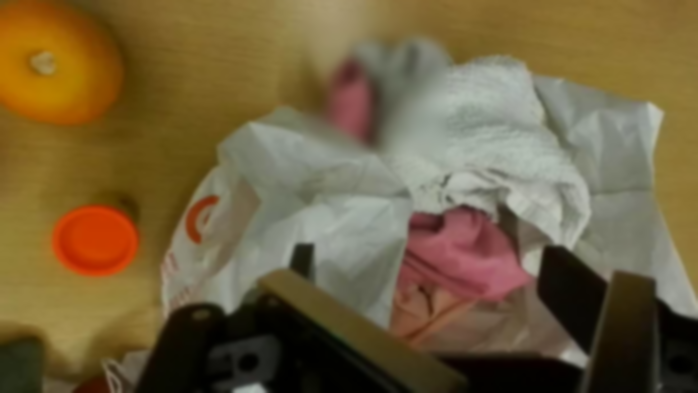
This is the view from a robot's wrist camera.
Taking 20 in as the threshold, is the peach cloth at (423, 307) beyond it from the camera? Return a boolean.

false

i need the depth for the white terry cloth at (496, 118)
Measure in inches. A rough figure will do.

about 11 in

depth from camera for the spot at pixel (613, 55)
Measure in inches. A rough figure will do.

about 16 in

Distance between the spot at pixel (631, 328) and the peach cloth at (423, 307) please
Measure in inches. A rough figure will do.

about 9 in

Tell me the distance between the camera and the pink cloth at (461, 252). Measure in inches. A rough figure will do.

about 12 in

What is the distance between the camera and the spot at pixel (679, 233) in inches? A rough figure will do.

about 20 in

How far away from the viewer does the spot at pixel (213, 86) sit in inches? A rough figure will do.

about 12 in

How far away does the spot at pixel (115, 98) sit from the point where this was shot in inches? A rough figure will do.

about 11 in

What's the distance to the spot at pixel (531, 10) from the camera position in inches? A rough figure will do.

about 14 in

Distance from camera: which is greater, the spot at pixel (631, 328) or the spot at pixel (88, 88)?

the spot at pixel (88, 88)

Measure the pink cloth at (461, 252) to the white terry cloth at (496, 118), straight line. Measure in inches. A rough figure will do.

about 4 in

